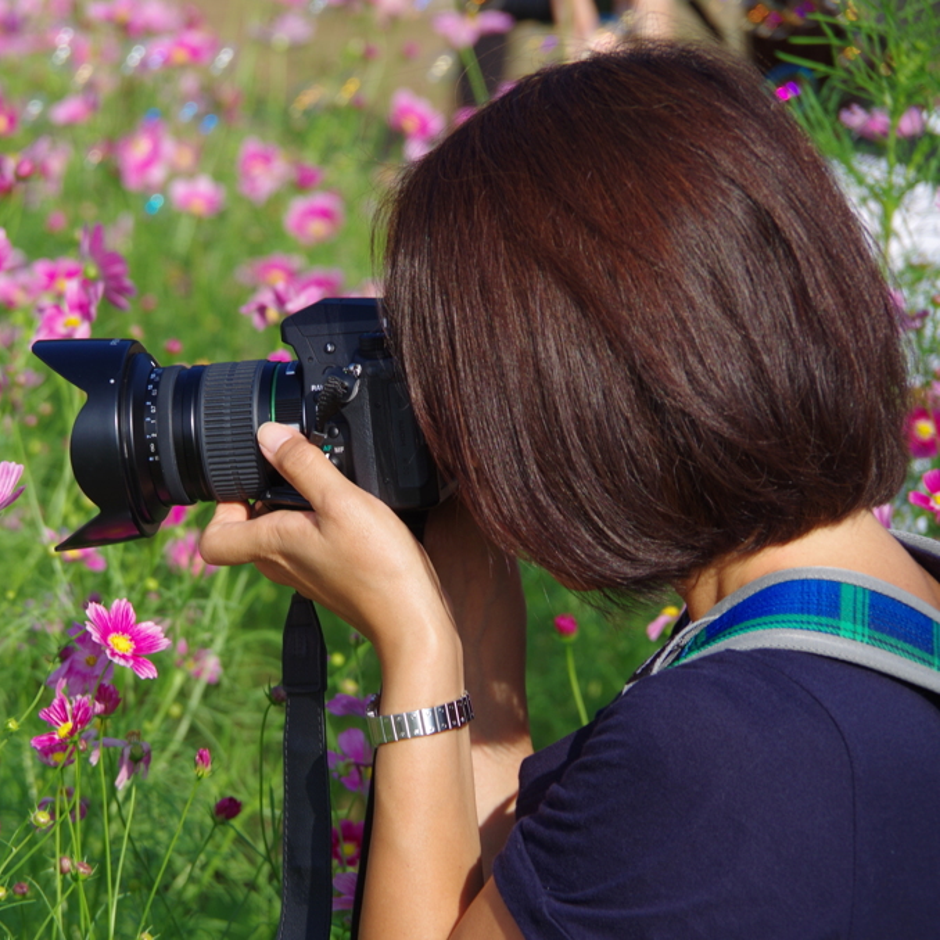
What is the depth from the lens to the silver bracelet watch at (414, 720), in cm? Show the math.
Edges: (367, 724), (470, 698)
Actual size parallel to the image plane ≈ 5.0 cm
Size in the image = √((470 − 367)² + (724 − 698)²) = 106 px
Focal length ≈ 7940 px
Distance from the camera = focal length × actual size ÷ size in the image = 7940 × 5.0 ÷ 106 = 374.5 cm
